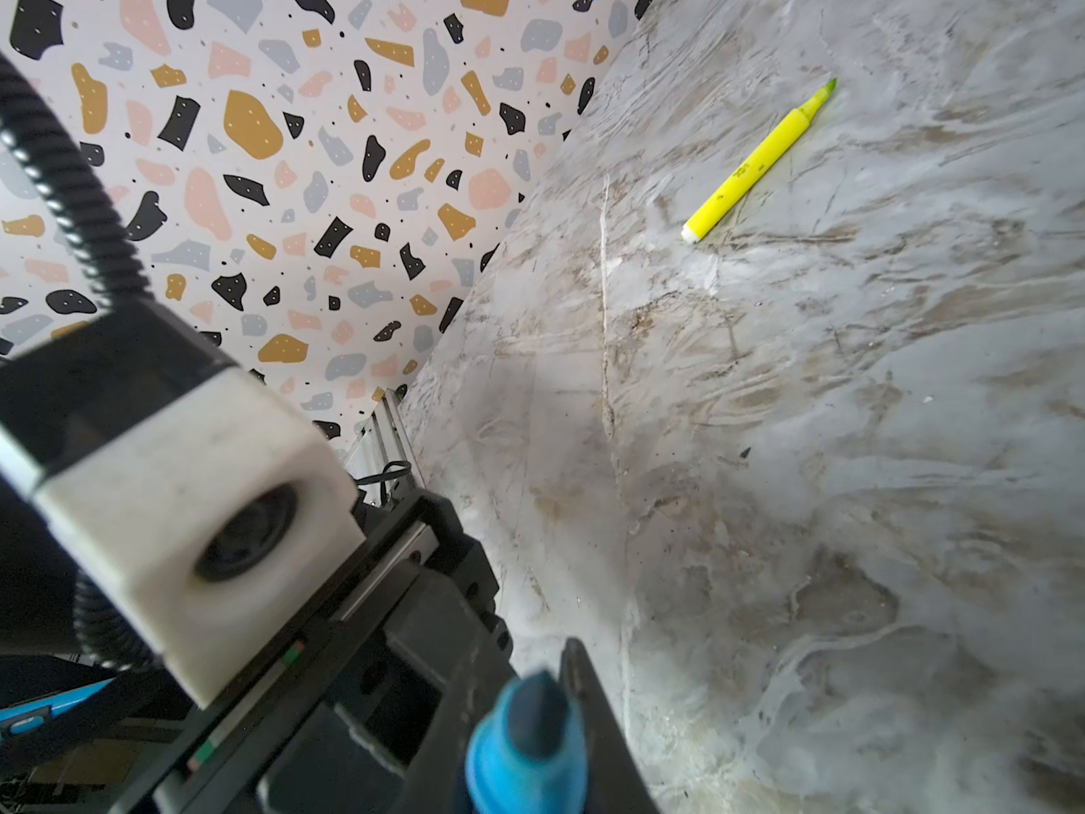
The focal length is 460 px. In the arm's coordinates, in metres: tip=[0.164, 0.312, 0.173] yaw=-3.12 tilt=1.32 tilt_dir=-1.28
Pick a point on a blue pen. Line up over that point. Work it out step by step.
Blue pen: at (527, 761)
Going straight down, the gripper lands at: (518, 663)
Offset right in the image ~ 0.020 m
Offset up in the image ~ -0.018 m
Image right, in the arm's axes = (cos(yaw), sin(yaw)) = (cos(-3.12), sin(-3.12)) = (-1.000, -0.022)
Image up, in the arm's axes = (-sin(yaw), cos(yaw)) = (0.022, -1.000)
Move = offset right * image right + offset up * image up = 0.020 * (-1.000, -0.022) + (-0.018) * (0.022, -1.000) = (-0.020, 0.018) m
Target = tip + move = (0.164, 0.312) + (-0.020, 0.018) = (0.144, 0.330) m
Length of the move = sqrt((-0.020)**2 + 0.018**2) = 0.027 m
Lined up before the move (within 0.02 m)? 0.027 >= 0.02, so no
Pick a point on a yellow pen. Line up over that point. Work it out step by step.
Yellow pen: at (755, 165)
Going straight down, the gripper lands at: (518, 663)
Offset right in the image ~ 0.096 m
Offset up in the image ~ 0.294 m
Image right, in the arm's axes = (cos(yaw), sin(yaw)) = (cos(-3.12), sin(-3.12)) = (-1.000, -0.022)
Image up, in the arm's axes = (-sin(yaw), cos(yaw)) = (0.022, -1.000)
Move = offset right * image right + offset up * image up = 0.096 * (-1.000, -0.022) + 0.294 * (0.022, -1.000) = (-0.090, -0.296) m
Target = tip + move = (0.164, 0.312) + (-0.090, -0.296) = (0.074, 0.016) m
Length of the move = sqrt((-0.090)**2 + (-0.296)**2) = 0.309 m
Lined up before the move (within 0.02 m)? 0.309 >= 0.02, so no
